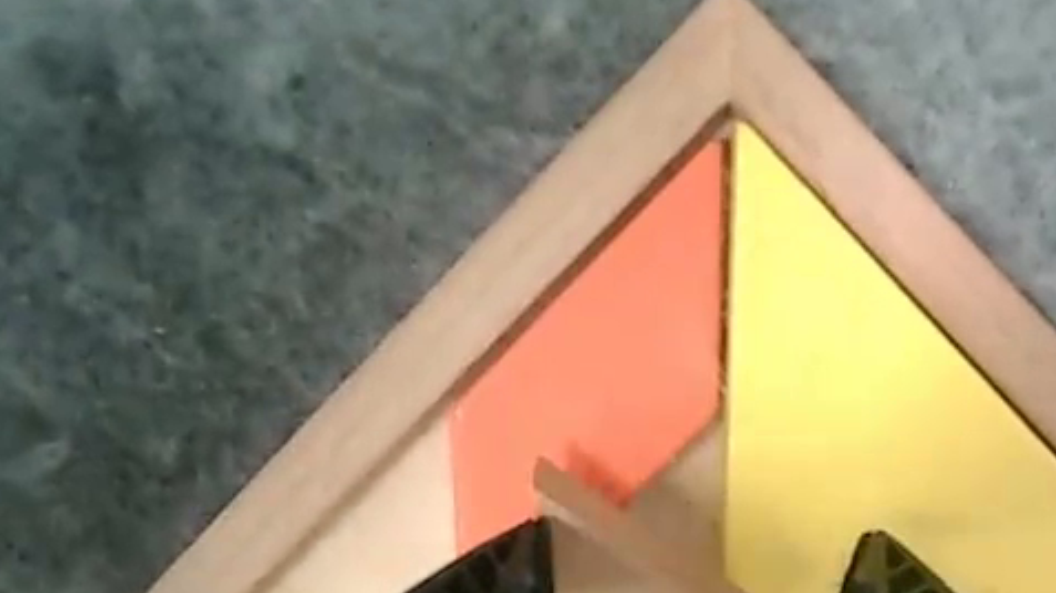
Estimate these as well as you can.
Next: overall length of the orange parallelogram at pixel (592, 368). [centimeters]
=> 5.2 centimeters
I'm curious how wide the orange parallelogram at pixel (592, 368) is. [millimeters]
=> 26 millimeters
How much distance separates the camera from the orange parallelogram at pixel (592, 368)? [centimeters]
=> 13.3 centimeters
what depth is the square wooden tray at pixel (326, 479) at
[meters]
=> 0.136 meters
